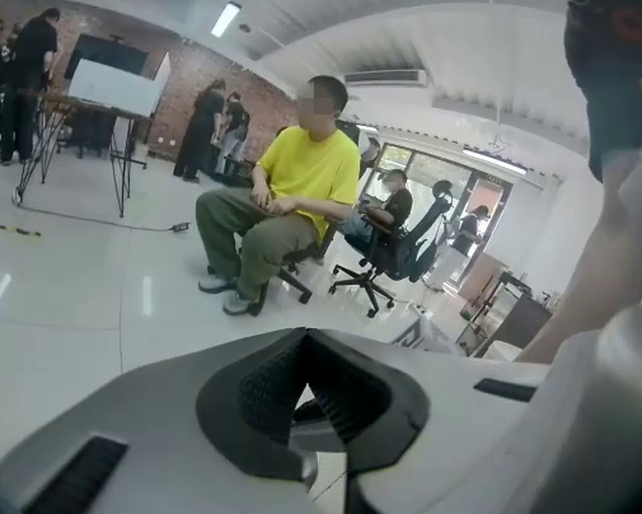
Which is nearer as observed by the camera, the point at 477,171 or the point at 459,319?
the point at 459,319

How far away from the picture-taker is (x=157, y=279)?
2.674 feet

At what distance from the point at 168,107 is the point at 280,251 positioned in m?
4.171

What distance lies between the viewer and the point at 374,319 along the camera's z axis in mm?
1468

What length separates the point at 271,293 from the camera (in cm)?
121.6

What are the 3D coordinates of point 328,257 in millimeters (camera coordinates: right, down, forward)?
(89, 9, 2238)

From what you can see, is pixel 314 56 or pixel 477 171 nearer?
pixel 314 56

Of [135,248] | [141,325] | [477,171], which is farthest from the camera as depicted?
[477,171]

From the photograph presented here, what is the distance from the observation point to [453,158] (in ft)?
12.250

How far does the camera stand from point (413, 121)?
3.416 meters

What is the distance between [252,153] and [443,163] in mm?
4692

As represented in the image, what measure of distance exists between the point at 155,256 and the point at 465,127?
4.733 meters

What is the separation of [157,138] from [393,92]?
4.391 meters

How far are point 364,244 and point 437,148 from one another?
4.044 m

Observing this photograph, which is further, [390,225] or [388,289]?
[388,289]

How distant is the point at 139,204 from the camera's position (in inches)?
49.10

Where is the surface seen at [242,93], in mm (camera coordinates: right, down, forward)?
(-1665, -3431, 2984)

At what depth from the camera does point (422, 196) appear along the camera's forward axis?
4396mm

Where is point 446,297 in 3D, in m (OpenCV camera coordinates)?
(2.103, 0.720, 2.950)

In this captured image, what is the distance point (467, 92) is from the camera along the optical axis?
1749mm

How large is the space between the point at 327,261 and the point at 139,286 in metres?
1.689

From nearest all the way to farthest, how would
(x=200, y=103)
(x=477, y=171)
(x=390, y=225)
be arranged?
1. (x=390, y=225)
2. (x=200, y=103)
3. (x=477, y=171)

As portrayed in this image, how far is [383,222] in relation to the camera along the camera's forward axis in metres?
1.413
